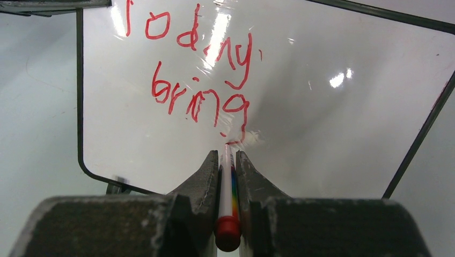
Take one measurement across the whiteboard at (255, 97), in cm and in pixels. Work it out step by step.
True size ≈ 29.9 cm
Endpoints: (79, 95), (436, 100)
Size in the image = √((436 - 79)² + (100 - 95)²) = 357 px
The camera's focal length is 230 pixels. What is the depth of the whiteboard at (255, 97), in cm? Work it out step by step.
Distance = focal length · true size / size in the image = 230 · 29.9 / 357 = 19.3 cm
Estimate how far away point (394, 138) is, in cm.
18.4
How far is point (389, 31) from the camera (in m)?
0.16
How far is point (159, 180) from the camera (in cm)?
22.9
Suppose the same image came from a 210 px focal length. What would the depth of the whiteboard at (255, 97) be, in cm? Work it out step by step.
Distance = focal length · true size / size in the image = 210 · 29.9 / 357 = 17.6 cm
